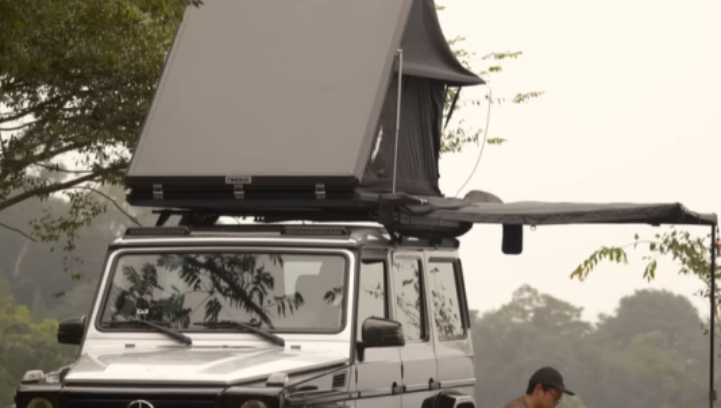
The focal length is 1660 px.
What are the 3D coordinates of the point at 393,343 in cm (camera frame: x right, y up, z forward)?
(22, -93, 1106)

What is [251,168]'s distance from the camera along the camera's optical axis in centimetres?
1198

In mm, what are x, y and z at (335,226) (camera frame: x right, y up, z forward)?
(-174, -155, 11576)

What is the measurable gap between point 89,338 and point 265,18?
3.23 m

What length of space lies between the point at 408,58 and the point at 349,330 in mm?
2927

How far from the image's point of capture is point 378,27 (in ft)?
42.1

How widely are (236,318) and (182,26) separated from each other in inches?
118

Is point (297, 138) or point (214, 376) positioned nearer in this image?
point (214, 376)

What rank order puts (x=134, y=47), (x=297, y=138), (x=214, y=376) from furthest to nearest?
(x=134, y=47) > (x=297, y=138) > (x=214, y=376)

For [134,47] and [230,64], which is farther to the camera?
[134,47]

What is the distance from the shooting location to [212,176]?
39.3ft

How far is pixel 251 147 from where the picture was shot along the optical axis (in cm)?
1209

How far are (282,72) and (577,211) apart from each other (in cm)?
248

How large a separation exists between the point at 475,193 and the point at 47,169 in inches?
395

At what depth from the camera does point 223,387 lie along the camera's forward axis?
10001 mm

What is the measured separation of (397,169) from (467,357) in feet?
5.87

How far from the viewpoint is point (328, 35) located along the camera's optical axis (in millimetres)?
12817

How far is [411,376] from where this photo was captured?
1224cm

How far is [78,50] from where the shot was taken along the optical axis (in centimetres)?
1866

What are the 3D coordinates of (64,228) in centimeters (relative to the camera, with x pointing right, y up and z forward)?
(-395, -33, 2207)

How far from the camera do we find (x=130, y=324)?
1129cm

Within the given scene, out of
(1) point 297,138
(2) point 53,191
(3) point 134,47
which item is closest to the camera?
(1) point 297,138
